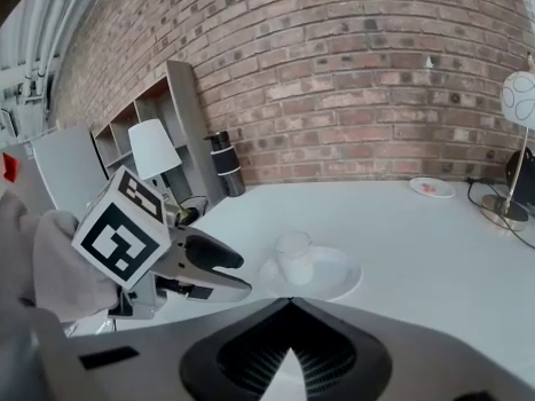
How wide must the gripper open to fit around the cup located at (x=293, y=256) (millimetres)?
57 millimetres

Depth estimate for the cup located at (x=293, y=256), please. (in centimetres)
25.4 centimetres

